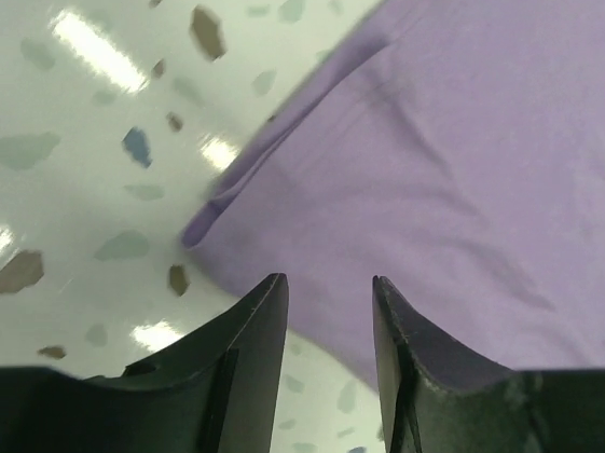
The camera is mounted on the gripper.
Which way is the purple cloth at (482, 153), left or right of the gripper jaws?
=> right
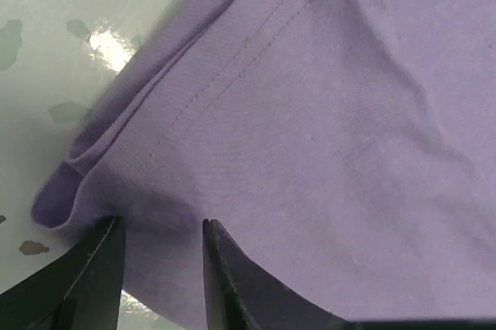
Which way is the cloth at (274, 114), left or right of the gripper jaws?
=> right
